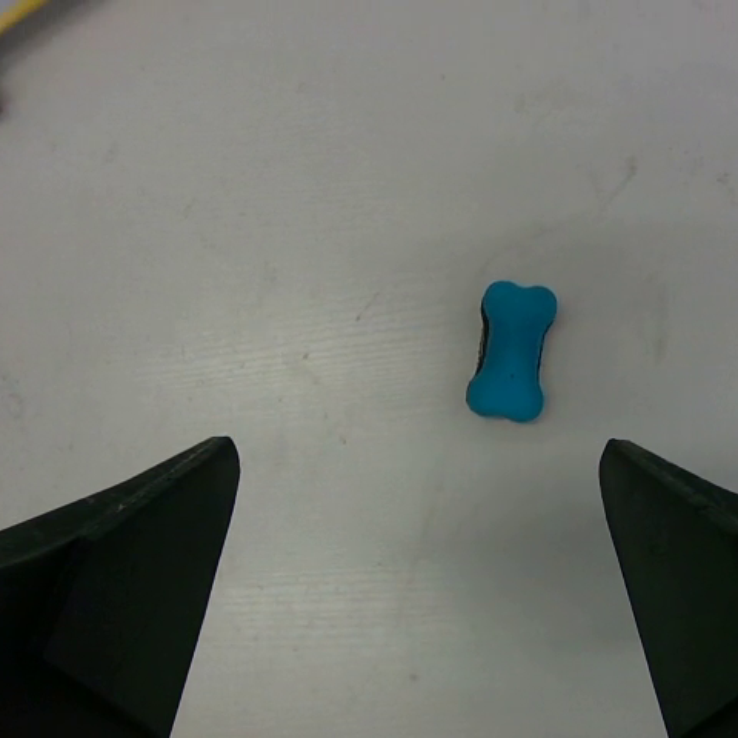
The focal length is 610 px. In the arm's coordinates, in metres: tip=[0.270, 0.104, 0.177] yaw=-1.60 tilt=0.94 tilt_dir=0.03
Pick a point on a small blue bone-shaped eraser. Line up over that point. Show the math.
Small blue bone-shaped eraser: pixel (512, 348)
Where the gripper would land: (437, 425)
Error right in the image ≈ 0.039 m
Error up in the image ≈ 0.039 m
Image right, in the arm's axes = (cos(yaw), sin(yaw)) = (cos(-1.60), sin(-1.60)) = (-0.029, -1.000)
Image up, in the arm's axes = (-sin(yaw), cos(yaw)) = (1.000, -0.029)
Move = error right × image right + error up × image up = 0.039 × (-0.029, -1.000) + 0.039 × (1.000, -0.029) = (0.038, -0.040) m
Target = tip + move = (0.270, 0.104) + (0.038, -0.040) = (0.308, 0.064) m
Length of the move = √(0.038² + (-0.040)²) = 0.055 m
Lined up to begin with (within 0.02 m)? 0.055 ≥ 0.02, so no
